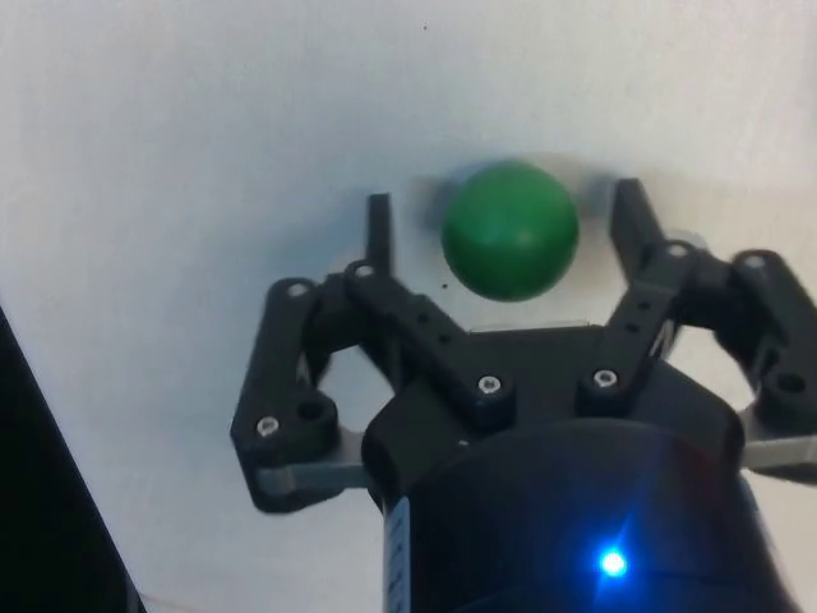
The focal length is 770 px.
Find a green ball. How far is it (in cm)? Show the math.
Position in the image: (509, 230)
Edges: (471, 291), (548, 175)
Size in pixels = sqrt((548 - 471)**2 + (291 - 175)**2) = 139 px
Real size ~ 4.3 cm
Distance = focal length * real size / size in pixels = 770 * 4.3 / 139 = 23.8 cm
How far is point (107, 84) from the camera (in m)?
0.252
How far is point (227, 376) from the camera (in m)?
0.346
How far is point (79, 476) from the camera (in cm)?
41.7
